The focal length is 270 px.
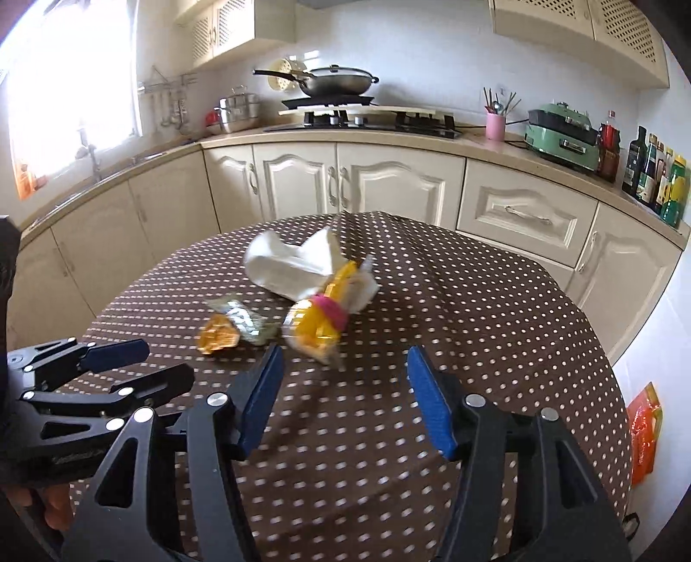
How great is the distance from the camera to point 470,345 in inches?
7.45

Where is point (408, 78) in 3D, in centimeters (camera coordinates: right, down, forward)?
(29.6, -95.0, 96.1)

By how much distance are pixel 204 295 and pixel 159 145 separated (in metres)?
1.756

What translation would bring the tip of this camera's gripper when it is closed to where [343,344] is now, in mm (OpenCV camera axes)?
(-2, 12, 71)

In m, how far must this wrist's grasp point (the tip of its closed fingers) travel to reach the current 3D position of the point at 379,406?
0.055

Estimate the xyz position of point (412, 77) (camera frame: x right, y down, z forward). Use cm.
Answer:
(31.3, -94.9, 95.0)

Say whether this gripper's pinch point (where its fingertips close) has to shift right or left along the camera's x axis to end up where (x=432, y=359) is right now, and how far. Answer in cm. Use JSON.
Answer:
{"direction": "right", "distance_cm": 6.2}

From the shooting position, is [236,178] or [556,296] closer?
[556,296]

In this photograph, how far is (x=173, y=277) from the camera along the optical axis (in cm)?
28.2

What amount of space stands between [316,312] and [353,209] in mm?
752

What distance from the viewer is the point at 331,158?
2.695 ft

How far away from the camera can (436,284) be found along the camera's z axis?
9.84 inches

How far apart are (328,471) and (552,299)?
265 millimetres

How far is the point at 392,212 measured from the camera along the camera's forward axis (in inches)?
32.28

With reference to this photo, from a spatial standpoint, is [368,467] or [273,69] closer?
[368,467]

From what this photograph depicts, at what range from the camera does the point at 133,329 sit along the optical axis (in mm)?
211

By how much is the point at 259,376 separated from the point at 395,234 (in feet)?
0.900

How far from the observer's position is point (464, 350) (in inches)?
7.30

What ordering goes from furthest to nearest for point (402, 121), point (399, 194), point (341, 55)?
point (341, 55)
point (402, 121)
point (399, 194)

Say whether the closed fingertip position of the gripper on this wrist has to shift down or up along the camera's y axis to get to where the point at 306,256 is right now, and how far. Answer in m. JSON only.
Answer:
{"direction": "up", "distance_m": 0.059}

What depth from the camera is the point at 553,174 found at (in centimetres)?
48.9

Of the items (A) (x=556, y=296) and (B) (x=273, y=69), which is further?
(B) (x=273, y=69)

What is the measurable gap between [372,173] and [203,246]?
60.0 cm

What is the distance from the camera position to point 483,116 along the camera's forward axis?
893 mm

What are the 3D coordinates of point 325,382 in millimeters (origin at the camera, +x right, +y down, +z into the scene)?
(-14, 69, 174)

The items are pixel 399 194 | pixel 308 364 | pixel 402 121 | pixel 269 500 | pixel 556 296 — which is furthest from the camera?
pixel 402 121
